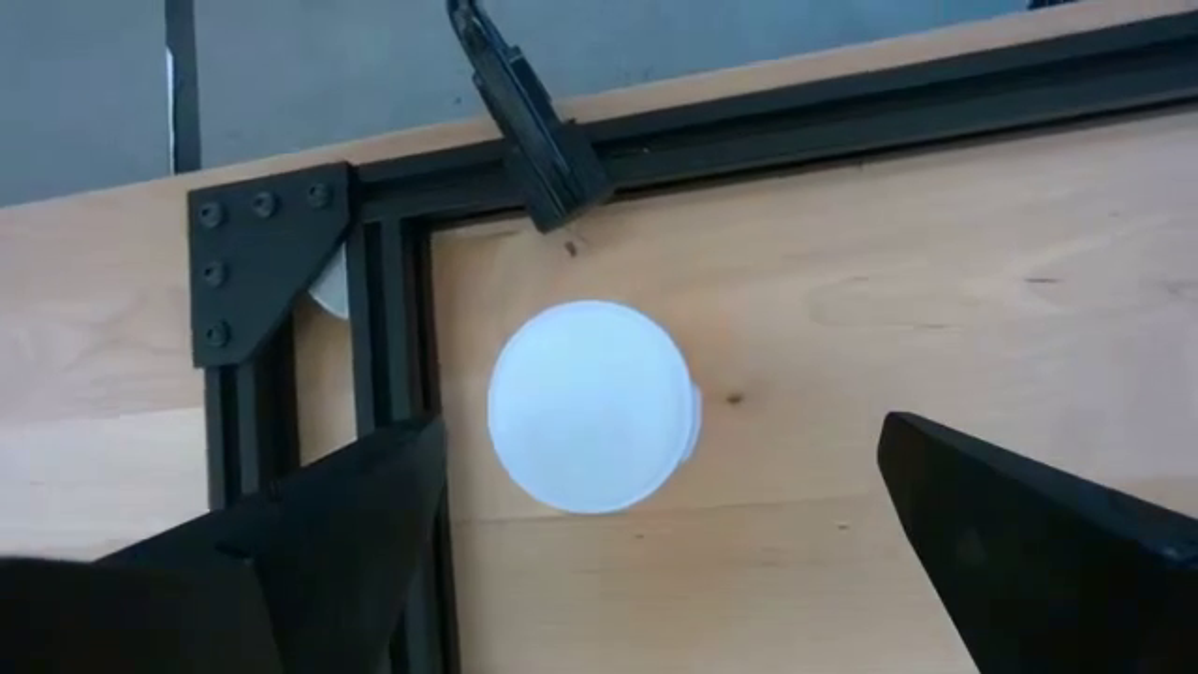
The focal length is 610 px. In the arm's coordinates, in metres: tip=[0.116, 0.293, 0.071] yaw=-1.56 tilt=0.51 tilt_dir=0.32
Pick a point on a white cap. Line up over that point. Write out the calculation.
White cap: pixel (590, 407)
Where the gripper would land: (666, 445)
Offset right in the picture ≈ -0.015 m
Offset up in the picture ≈ 0.008 m
Picture right, in the arm's axes = (cos(yaw), sin(yaw)) = (cos(-1.56), sin(-1.56)) = (0.011, -1.000)
Picture up, in the arm's axes = (-sin(yaw), cos(yaw)) = (1.000, 0.011)
Move = offset right × picture right + offset up × picture up = -0.015 × (0.011, -1.000) + 0.008 × (1.000, 0.011) = (0.008, 0.015) m
New position = tip + move = (0.116, 0.293) + (0.008, 0.015) = (0.124, 0.308) m
Length of the move = √(0.008² + 0.015²) = 0.017 m
Lined up before the move (within 0.02 m)? 0.017 < 0.02, so yes
